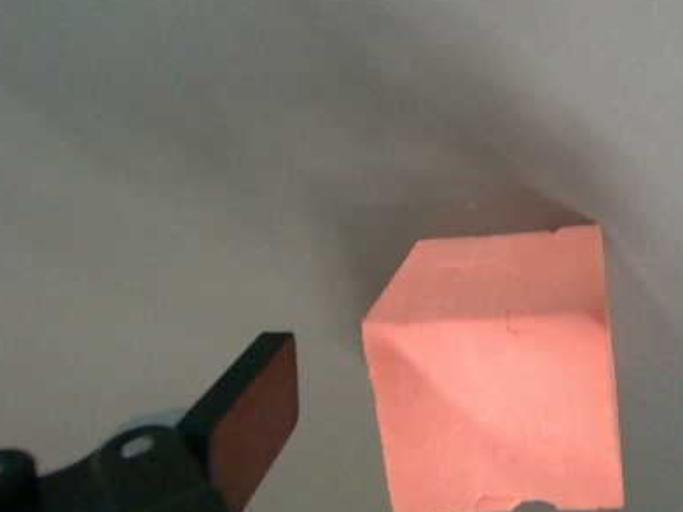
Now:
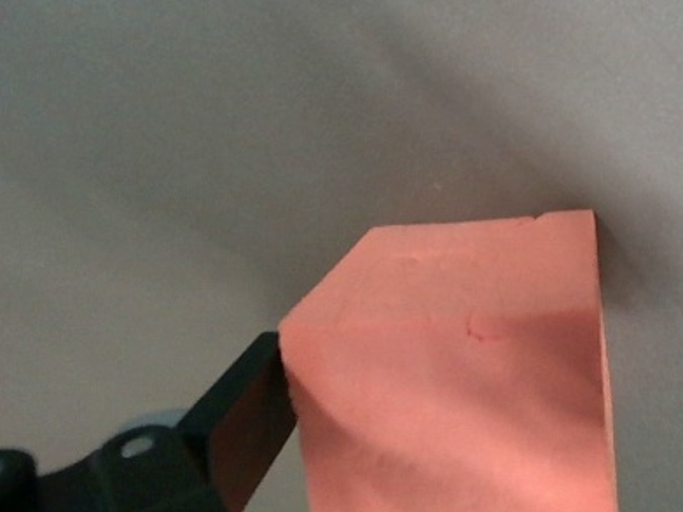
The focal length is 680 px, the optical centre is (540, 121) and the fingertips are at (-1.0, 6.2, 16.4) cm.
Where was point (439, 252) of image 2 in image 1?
[477, 262]
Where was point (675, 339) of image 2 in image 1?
[668, 332]
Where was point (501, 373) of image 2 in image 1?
[533, 359]
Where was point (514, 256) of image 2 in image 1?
[538, 265]
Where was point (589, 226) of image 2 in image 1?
[597, 239]
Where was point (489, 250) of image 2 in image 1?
[518, 260]
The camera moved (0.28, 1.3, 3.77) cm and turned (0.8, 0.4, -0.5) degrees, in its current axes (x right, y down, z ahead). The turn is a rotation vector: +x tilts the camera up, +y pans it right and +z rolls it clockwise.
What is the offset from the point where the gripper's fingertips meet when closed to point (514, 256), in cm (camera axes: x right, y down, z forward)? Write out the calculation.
Same point in image 1: (538, 265)
Lens distortion: small
With the camera's turn undone = (538, 265) rotated by (-0.8, -0.4, 0.5) degrees = (532, 275)
Disparity in y = 275 - 256 = 19 px
Pixels from centre = 275 - 121 = 154 px
Depth = (focal length × move down - pixels from centre × move ahead) / disparity = (680 × 1.3 - 154 × 3.77) / 19 = (884 - 580.58) / 19 = 303.42 / 19 = 16.0 cm
Right of the camera = (x - centre x) × depth / focal length = (514 - 540) × 16.0 / 680 = -0.6 cm
Down from the camera = (y - centre y) × depth / focal length = (256 - 121) × 16.0 / 680 = 3.2 cm
From the fingertips = (right, down, depth) - fingertips = (-0.6, 3.2, 16.0) - (-1.0, 6.2, 16.4) = (0.4, -3.0, -0.4) cm
Between the fingers? no
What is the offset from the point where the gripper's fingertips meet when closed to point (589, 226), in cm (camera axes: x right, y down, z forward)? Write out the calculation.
Same point in image 1: (597, 239)
Lens distortion: small
With the camera's turn undone = (597, 239) rotated by (-0.8, -0.4, 0.5) degrees = (591, 249)
Disparity in y = 249 - 226 = 23 px
Pixels from centre = 249 - 121 = 128 px
Depth = (focal length × move down - pixels from centre × move ahead) / disparity = (680 × 1.3 - 128 × 3.77) / 23 = (884 - 482.56) / 23 = 401.44 / 23 = 17.5 cm
Right of the camera = (x - centre x) × depth / focal length = (589 - 540) × 17.5 / 680 = 1.3 cm
Down from the camera = (y - centre y) × depth / focal length = (226 - 121) × 17.5 / 680 = 2.7 cm
From the fingertips = (right, down, depth) - fingertips = (1.3, 2.7, 17.5) - (-1.0, 6.2, 16.4) = (2.3, -3.5, 1.1) cm
Between the fingers? no
